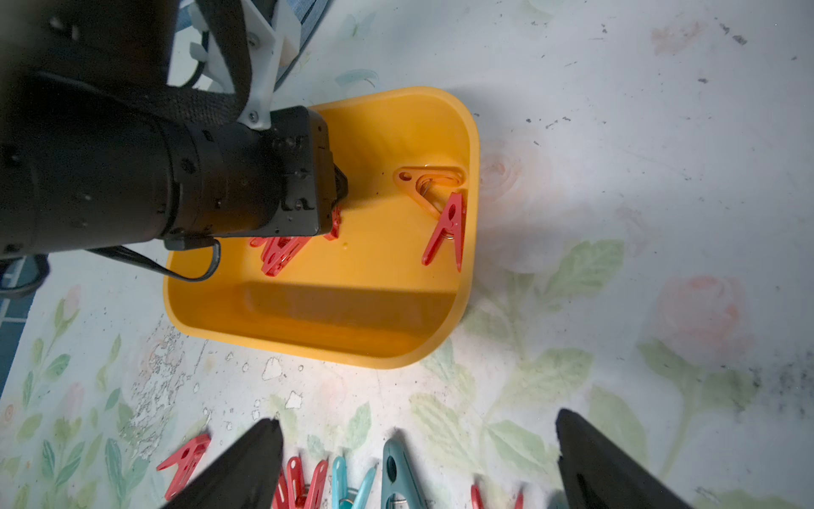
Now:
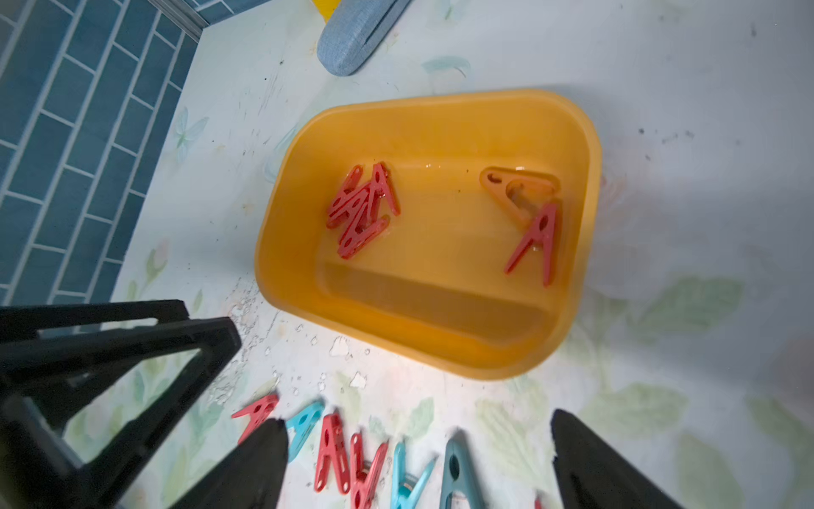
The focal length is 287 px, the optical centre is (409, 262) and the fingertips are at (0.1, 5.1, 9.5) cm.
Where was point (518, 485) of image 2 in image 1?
[456, 474]
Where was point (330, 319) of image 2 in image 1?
[260, 339]
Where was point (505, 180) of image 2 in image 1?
[414, 176]
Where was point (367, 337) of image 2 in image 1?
[299, 350]
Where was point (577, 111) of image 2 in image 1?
[456, 102]
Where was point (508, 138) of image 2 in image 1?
[410, 136]
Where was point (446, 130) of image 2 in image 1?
[352, 134]
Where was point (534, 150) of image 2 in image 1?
[436, 146]
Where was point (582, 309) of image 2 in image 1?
[495, 289]
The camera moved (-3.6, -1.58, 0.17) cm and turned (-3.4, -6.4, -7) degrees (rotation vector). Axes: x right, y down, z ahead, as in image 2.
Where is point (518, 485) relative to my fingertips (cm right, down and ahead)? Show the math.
In image 1: (456, 474)
Lens distortion: small
With the camera's turn undone = (456, 474) rotated by (3.4, 6.4, 7) degrees = (462, 458)
Shift in x = 462 - 518 = -56 px
Pixels from centre = 462 - 409 = 53 px
Depth = (focal length · move right - pixels from centre · move ahead) / shift = (287 · (-3.6) - 53 · 0.17) / (-56) = (-1033.2 - 9.01) / (-56) = -1042.21 / (-56) = 18.6 cm
Right of the camera ≈ 7.1 cm
Down from the camera ≈ 13.5 cm
From the fingertips = (right, down, depth) - fingertips = (7.1, 13.5, 18.6) - (0.1, 5.1, 9.5) = (7.0, 8.4, 9.1) cm
Between the fingers? no
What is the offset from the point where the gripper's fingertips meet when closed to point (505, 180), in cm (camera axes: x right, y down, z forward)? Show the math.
In image 1: (414, 176)
Lens distortion: small
With the camera's turn undone = (414, 176) rotated by (3.4, 6.4, 7) degrees = (458, 159)
Shift in x = 458 - 505 = -47 px
Pixels from centre = 458 - 409 = 49 px
Depth = (focal length · move right - pixels from centre · move ahead) / shift = (287 · (-3.6) - 49 · 0.17) / (-47) = (-1033.2 - 8.33) / (-47) = -1041.53 / (-47) = 22.2 cm
Right of the camera ≈ 7.3 cm
Down from the camera ≈ -6.0 cm
From the fingertips = (right, down, depth) - fingertips = (7.3, -6.0, 22.2) - (0.1, 5.1, 9.5) = (7.2, -11.1, 12.7) cm
Between the fingers? no
